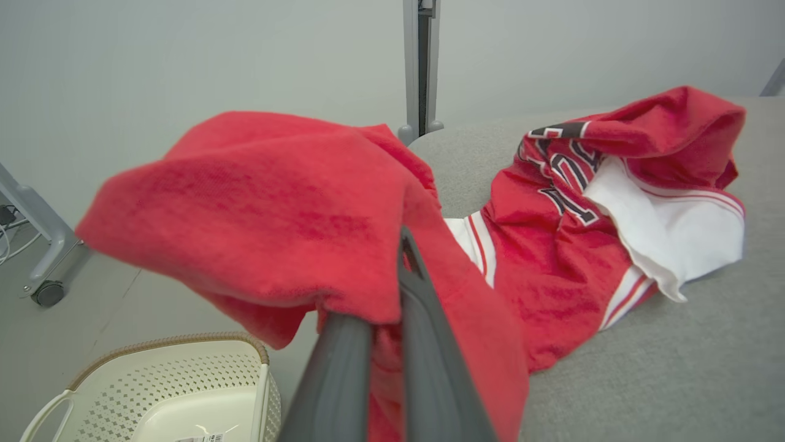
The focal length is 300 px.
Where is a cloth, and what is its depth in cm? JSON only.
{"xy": [609, 221], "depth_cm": 22.6}
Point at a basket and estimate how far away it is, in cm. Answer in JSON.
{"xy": [178, 388], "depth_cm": 48.6}
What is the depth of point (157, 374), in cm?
46.3
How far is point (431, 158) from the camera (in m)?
0.423
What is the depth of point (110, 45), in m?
0.541
